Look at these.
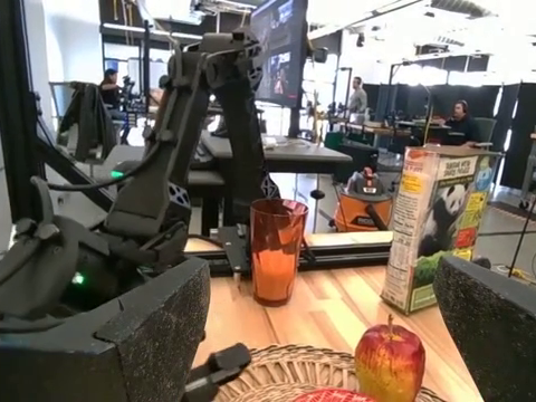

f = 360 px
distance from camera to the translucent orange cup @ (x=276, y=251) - 0.551 m
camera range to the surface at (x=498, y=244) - 3.181 m
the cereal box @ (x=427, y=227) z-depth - 0.532 m
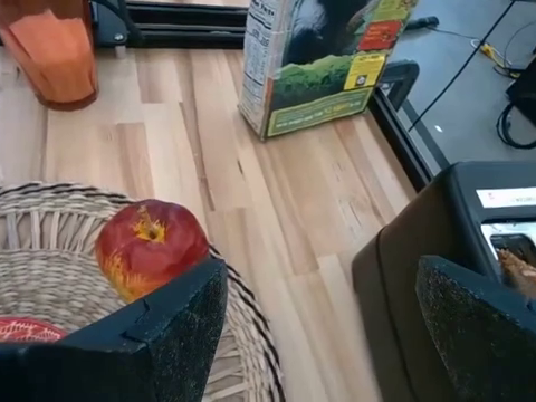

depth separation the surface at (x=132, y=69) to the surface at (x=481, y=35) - 2.067 m
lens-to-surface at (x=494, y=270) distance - 0.188 m
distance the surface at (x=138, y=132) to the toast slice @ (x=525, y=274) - 0.368 m
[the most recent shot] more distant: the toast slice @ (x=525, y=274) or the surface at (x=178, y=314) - The toast slice @ (x=525, y=274)
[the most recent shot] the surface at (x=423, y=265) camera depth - 0.102 m
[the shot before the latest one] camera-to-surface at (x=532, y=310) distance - 0.067 m
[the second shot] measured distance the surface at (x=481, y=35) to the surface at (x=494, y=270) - 2.998 m
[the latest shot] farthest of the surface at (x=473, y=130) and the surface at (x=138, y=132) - The surface at (x=473, y=130)
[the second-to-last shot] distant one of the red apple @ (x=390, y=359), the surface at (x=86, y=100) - The surface at (x=86, y=100)
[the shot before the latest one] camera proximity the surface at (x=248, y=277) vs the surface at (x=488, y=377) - The surface at (x=488, y=377)
